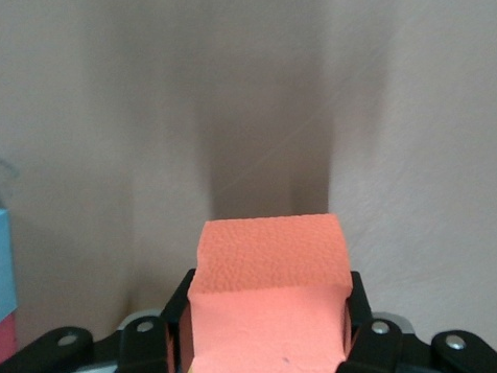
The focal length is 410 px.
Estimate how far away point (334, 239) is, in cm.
16.1
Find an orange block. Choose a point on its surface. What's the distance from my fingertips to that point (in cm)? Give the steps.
Where the fingertips would meet: pixel (273, 305), depth ≈ 16.4 cm
Orange block: pixel (270, 289), depth ≈ 13.2 cm
Forward = object depth - fingertip depth = 13.2 - 16.4 = -3.2 cm
Right of the fingertips ≈ 0.1 cm
Down from the fingertips ≈ -1.8 cm
Straight-line distance = √(forward² + right² + down²) = √((-3.2)² + 0.1² + (-1.8)²) = 3.7 cm
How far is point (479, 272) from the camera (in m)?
0.218
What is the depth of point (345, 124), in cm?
20.1
